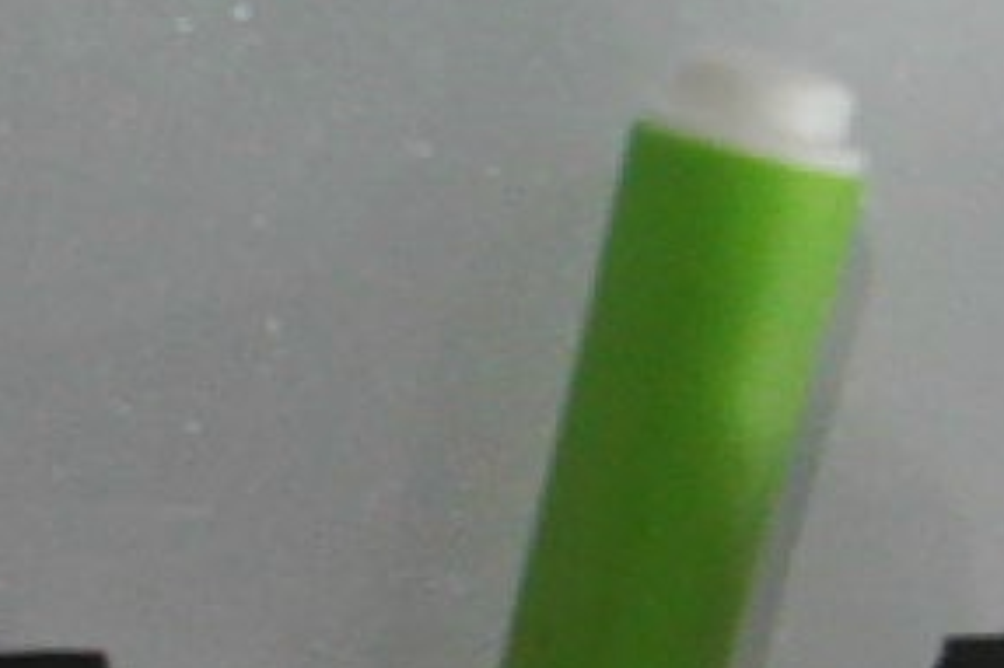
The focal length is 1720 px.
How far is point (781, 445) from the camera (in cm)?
10.7
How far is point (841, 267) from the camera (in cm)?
10.7
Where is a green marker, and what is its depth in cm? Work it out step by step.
Location: (746, 176)
Edge pixels: (517, 615), (724, 665)
Size in the image = √((724 - 517)² + (665 - 615)²) = 213 px
Real size ≈ 1.3 cm
Depth = focal length × real size / size in the image = 1720 × 1.3 / 213 = 10.5 cm
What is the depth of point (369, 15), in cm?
11.7
